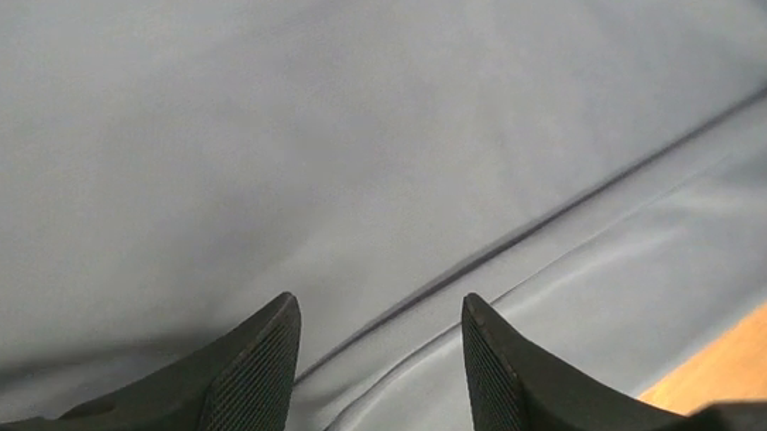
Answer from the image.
fingertips to the grey cloth seen at 351,101 under 4 centimeters?
Options: Yes | No
No
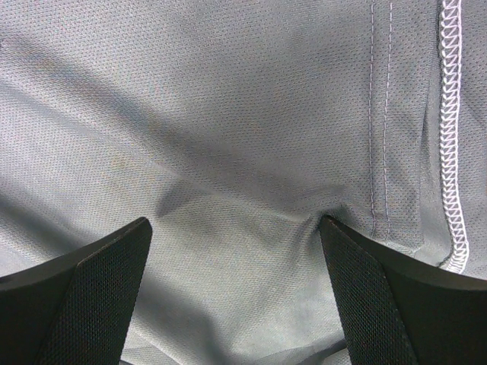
fingertips to the grey cloth seen at 214,119 under 4 centimeters?
Options: Yes | No
No
